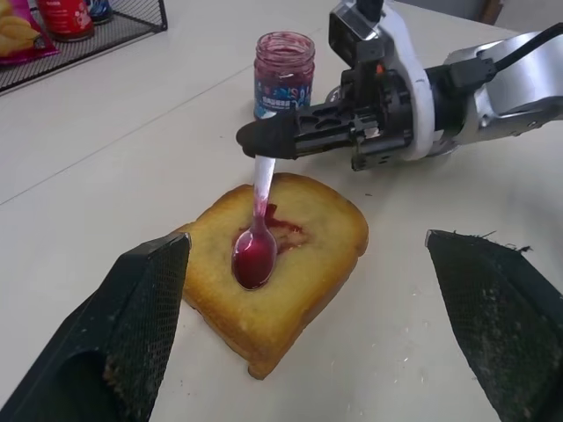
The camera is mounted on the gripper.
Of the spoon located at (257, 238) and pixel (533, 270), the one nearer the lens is pixel (533, 270).
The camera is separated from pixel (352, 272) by 243 mm.
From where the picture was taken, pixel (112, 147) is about 320 mm away.
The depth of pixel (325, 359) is 201 mm.
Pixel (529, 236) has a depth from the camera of 272 mm.
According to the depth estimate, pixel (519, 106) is 198 mm from the camera.
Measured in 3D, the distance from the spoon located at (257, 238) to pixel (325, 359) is 81 mm.
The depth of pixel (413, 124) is 202 mm.
